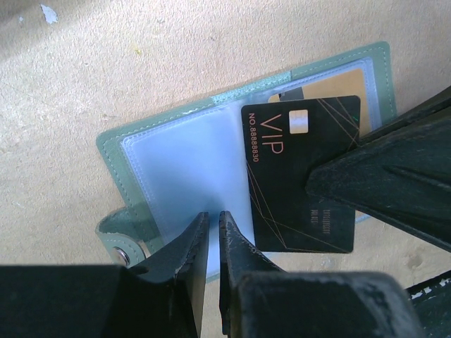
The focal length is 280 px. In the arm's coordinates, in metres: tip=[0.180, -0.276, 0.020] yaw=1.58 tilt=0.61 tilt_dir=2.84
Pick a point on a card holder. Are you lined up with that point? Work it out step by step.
Card holder: at (113, 151)
Where the gripper would land if it went straight down: (211, 211)
Gap right in the image ≈ -0.049 m
Gap up in the image ≈ 0.036 m
Image right, in the arm's axes = (cos(yaw), sin(yaw)) = (cos(1.58), sin(1.58)) = (-0.009, 1.000)
Image up, in the arm's axes = (-sin(yaw), cos(yaw)) = (-1.000, -0.009)
Move = gap right × image right + gap up × image up = -0.049 × (-0.009, 1.000) + 0.036 × (-1.000, -0.009) = (-0.036, -0.049) m
Goal = tip + move = (0.180, -0.276) + (-0.036, -0.049) = (0.144, -0.325) m
Distance to move = √((-0.036)² + (-0.049)²) = 0.061 m
Lined up (within 0.02 m)? 0.061 ≥ 0.02, so no
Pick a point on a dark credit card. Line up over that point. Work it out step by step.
Dark credit card: at (282, 154)
Where the gripper would land if it went straight down: (211, 211)
Gap right in the image ≈ 0.034 m
Gap up in the image ≈ 0.035 m
Image right, in the arm's axes = (cos(yaw), sin(yaw)) = (cos(1.58), sin(1.58)) = (-0.009, 1.000)
Image up, in the arm's axes = (-sin(yaw), cos(yaw)) = (-1.000, -0.009)
Move = gap right × image right + gap up × image up = 0.034 × (-0.009, 1.000) + 0.035 × (-1.000, -0.009) = (-0.035, 0.034) m
Goal = tip + move = (0.180, -0.276) + (-0.035, 0.034) = (0.145, -0.242) m
Distance to move = √((-0.035)² + 0.034²) = 0.049 m
Lined up already (within 0.02 m)? 0.049 ≥ 0.02, so no
